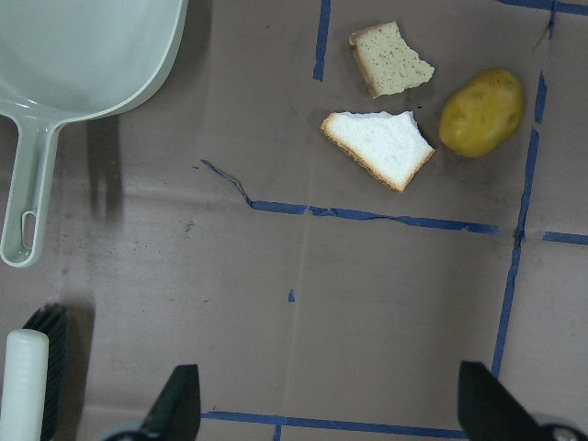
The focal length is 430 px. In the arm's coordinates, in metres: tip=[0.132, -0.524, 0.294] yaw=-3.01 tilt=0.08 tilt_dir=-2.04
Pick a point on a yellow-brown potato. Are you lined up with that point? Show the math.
Yellow-brown potato: at (481, 111)
Where the gripper would land: (296, 261)
Gap right in the picture ≈ 0.176 m
Gap up in the picture ≈ 0.144 m
Picture right, in the arm's axes = (cos(yaw), sin(yaw)) = (cos(-3.01), sin(-3.01)) = (-0.991, -0.131)
Picture up, in the arm's axes = (-sin(yaw), cos(yaw)) = (0.131, -0.991)
Move = gap right × picture right + gap up × picture up = 0.176 × (-0.991, -0.131) + 0.144 × (0.131, -0.991) = (-0.156, -0.166) m
New position = tip + move = (0.132, -0.524) + (-0.156, -0.166) = (-0.024, -0.690) m
Length of the move = √((-0.156)² + (-0.166)²) = 0.228 m
Lined up (within 0.02 m)? 0.228 ≥ 0.02, so no
